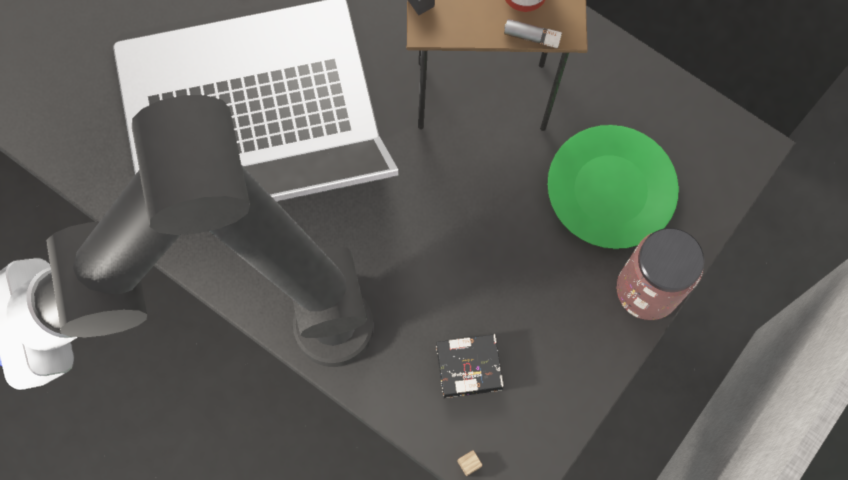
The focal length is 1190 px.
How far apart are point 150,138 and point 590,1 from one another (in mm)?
1597

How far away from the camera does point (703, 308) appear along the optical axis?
232.6 cm

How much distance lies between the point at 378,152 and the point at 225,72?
0.273m

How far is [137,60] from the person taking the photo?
64.79 inches

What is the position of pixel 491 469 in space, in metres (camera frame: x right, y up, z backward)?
(0.085, -0.290, -1.500)

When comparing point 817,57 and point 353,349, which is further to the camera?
point 817,57

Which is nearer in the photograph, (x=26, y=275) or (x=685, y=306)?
(x=26, y=275)

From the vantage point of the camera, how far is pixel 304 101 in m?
1.632

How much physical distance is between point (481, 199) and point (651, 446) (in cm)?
85.3

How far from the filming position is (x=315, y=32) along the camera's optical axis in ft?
5.460

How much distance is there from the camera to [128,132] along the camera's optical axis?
1.615 m

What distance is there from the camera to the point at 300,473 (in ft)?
7.267

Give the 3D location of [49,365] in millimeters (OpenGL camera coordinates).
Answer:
(-369, -124, -1167)

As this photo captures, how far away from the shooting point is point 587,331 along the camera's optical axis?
1.556 m

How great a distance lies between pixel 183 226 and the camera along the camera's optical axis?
930mm

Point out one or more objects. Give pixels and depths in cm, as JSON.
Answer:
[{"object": "battery", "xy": [532, 33], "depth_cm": 137.1}, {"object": "laptop", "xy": [271, 93], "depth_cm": 163.4}]

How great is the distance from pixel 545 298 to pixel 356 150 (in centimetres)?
31.7

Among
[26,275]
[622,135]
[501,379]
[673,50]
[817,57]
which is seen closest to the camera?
[26,275]
